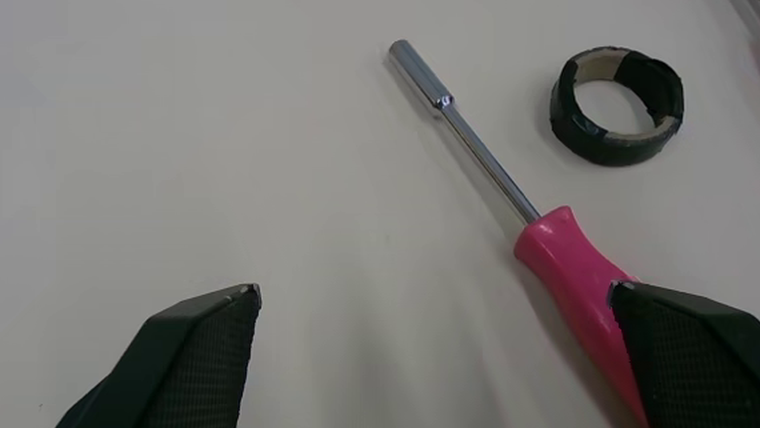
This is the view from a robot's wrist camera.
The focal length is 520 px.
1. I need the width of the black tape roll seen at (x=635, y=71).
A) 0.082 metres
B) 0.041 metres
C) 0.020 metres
B) 0.041 metres
